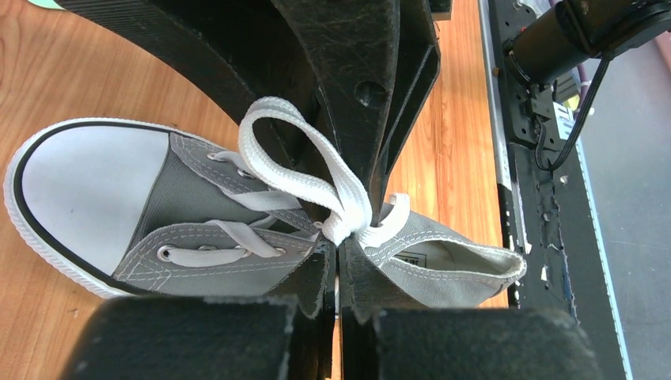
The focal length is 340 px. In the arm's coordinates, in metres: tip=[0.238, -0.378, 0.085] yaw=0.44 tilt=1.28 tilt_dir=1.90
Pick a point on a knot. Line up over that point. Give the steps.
Knot: at (346, 228)
Going straight down, the gripper lands at: (338, 233)
Gap right in the image ≈ -0.006 m, ignoring height (the point only appears right of the landing spot because of the viewpoint)
Gap up in the image ≈ -0.005 m
Image right, in the arm's axes = (cos(yaw), sin(yaw)) = (cos(0.44), sin(0.44)) = (0.905, 0.426)
Image up, in the arm's axes = (-sin(yaw), cos(yaw)) = (-0.426, 0.905)
Move = gap right × image right + gap up × image up = -0.006 × (0.905, 0.426) + (-0.005) × (-0.426, 0.905) = (-0.003, -0.007) m
Target = tip + move = (0.238, -0.378) + (-0.003, -0.007) = (0.235, -0.385) m
Distance to move = √((-0.003)² + (-0.007)²) = 0.008 m
Already lined up (within 0.02 m)? 0.008 < 0.02, so yes
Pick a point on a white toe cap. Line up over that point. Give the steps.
White toe cap: at (79, 190)
Going straight down, the gripper lands at: (338, 233)
Gap right in the image ≈ -0.106 m
Gap up in the image ≈ 0.014 m
Image right, in the arm's axes = (cos(yaw), sin(yaw)) = (cos(0.44), sin(0.44)) = (0.905, 0.426)
Image up, in the arm's axes = (-sin(yaw), cos(yaw)) = (-0.426, 0.905)
Move = gap right × image right + gap up × image up = -0.106 × (0.905, 0.426) + 0.014 × (-0.426, 0.905) = (-0.102, -0.032) m
Target = tip + move = (0.238, -0.378) + (-0.102, -0.032) = (0.136, -0.410) m
Distance to move = √((-0.102)² + (-0.032)²) = 0.107 m
Already lined up (within 0.02 m)? 0.107 ≥ 0.02, so no
